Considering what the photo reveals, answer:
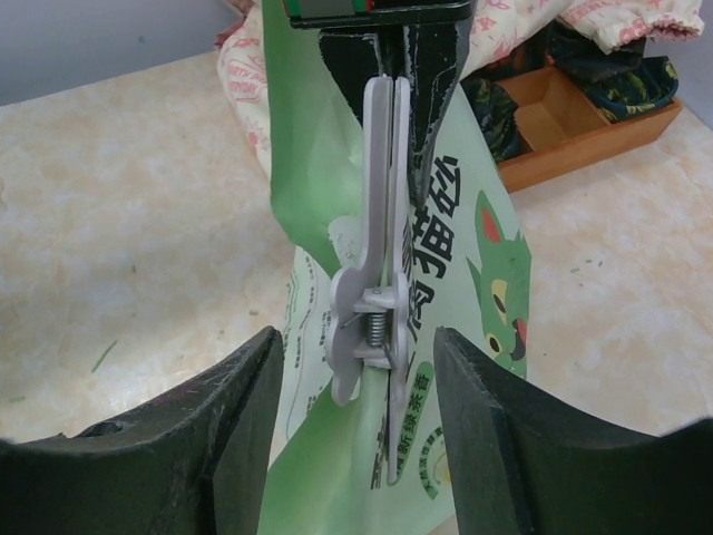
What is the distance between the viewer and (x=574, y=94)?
452 millimetres

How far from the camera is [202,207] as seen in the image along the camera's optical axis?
1.387 feet

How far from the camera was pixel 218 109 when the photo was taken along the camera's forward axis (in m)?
0.48

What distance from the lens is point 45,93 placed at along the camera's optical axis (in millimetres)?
529

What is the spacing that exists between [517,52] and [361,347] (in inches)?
14.82

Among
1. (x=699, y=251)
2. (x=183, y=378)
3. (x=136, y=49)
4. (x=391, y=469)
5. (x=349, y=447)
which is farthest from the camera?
(x=136, y=49)

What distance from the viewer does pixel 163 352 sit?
0.36m

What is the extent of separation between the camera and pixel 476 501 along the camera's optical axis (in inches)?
3.80

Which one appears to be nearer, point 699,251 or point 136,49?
point 699,251

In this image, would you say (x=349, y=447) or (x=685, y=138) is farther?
(x=685, y=138)

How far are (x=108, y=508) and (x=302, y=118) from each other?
163 millimetres

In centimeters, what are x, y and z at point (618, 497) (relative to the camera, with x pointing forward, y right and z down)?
(4.8, 2.7, 2.4)

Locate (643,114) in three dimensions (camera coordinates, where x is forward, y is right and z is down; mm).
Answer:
(433, 265, -142)

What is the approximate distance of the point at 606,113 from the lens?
1.406 ft

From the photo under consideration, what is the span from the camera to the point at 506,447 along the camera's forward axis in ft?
0.25

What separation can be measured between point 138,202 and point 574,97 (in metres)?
0.41

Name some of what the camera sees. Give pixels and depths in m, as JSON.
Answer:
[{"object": "small brown wooden tray", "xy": [582, 123], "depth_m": 0.454}, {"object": "white spring clip", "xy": [379, 279], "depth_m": 0.167}, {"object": "bag", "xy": [470, 256], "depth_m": 0.244}]

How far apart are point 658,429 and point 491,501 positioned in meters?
0.34
